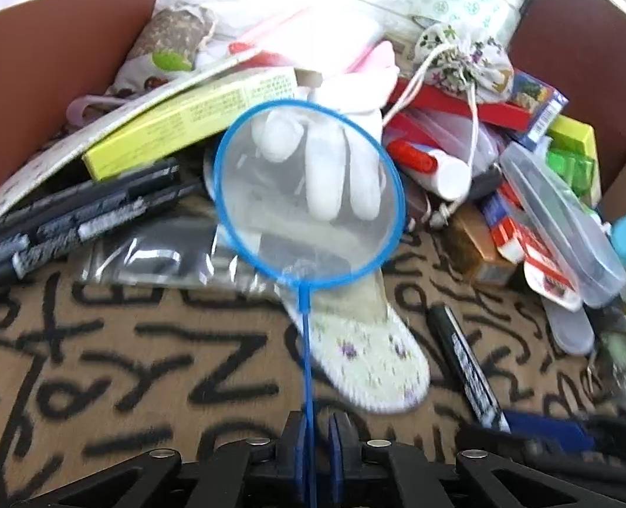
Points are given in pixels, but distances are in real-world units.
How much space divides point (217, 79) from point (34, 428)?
8.68 inches

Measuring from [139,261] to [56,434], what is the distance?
8.4cm

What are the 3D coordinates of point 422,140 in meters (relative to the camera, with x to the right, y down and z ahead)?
(0.081, -0.087, 0.317)

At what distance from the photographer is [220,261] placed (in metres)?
0.192

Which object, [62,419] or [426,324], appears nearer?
[62,419]

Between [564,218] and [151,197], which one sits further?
[564,218]

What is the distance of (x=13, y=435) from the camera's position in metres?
0.120

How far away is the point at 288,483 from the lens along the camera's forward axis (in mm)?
88

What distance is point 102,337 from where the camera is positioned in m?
0.164

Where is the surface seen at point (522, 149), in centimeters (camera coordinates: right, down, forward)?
(17.0, -9.1, 32.6)

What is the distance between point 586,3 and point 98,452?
0.523m

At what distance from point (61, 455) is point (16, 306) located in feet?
0.241

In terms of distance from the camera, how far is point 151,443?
13.8 cm

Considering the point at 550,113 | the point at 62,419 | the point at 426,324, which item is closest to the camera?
the point at 62,419

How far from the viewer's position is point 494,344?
24.1cm

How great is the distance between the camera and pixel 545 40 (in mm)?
365

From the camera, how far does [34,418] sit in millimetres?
128

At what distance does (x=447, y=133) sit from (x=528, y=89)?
0.110 metres

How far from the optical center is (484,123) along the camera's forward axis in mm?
337

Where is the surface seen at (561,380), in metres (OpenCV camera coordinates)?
(0.158, 0.075, 0.238)

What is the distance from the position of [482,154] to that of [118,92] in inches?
11.59

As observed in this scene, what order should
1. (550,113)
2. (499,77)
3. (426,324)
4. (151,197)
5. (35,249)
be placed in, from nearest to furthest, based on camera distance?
(35,249)
(151,197)
(426,324)
(499,77)
(550,113)

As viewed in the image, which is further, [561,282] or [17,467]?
[561,282]
